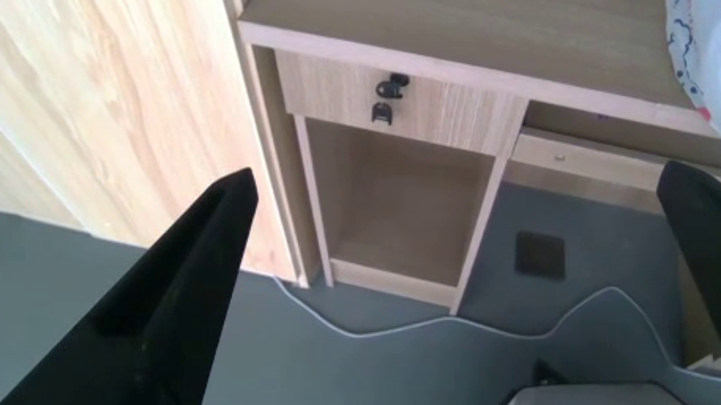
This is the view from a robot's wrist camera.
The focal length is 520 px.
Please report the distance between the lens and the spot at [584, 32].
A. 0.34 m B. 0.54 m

B

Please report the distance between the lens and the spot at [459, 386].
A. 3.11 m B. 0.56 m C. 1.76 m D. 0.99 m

D

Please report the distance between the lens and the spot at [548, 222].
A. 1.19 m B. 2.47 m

A

